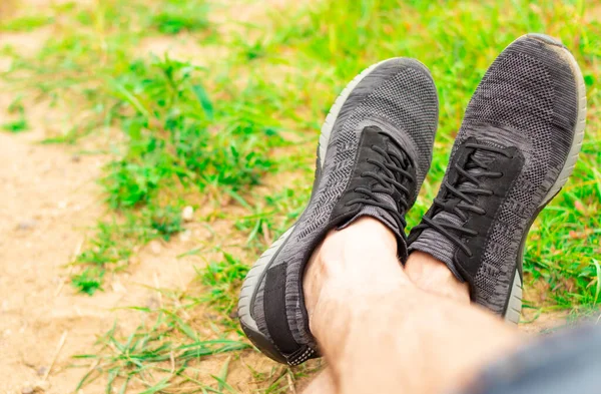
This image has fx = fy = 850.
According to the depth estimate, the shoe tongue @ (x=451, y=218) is 0.719 meters from the camera.
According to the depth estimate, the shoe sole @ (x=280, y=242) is 0.730 meters from the camera.
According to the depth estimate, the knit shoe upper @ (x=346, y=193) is 0.725 meters from the camera.
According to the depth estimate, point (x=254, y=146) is 0.893 meters from the camera.
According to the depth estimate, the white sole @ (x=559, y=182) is 0.747 meters from the camera.
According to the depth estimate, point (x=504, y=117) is 0.766 meters from the camera.
